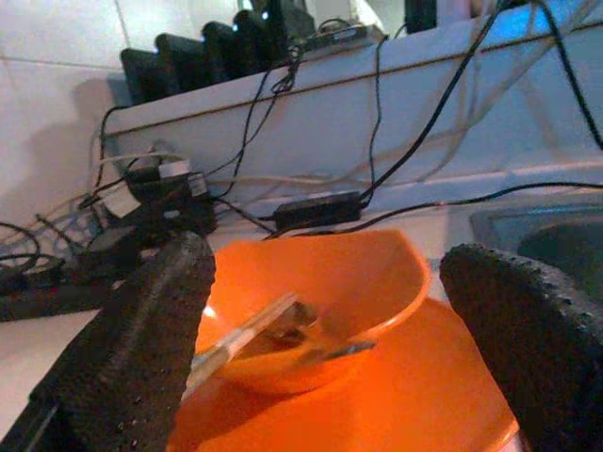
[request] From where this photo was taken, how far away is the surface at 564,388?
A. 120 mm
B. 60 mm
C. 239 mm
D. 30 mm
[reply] B. 60 mm
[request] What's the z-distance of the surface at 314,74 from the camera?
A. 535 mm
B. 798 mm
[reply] A. 535 mm
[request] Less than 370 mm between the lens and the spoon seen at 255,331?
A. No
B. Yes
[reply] B. Yes
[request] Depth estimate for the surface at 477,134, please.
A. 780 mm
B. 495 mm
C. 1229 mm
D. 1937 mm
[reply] B. 495 mm
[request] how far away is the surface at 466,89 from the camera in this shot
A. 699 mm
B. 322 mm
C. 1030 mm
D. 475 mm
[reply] D. 475 mm
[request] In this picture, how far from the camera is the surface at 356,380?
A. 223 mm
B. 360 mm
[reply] A. 223 mm
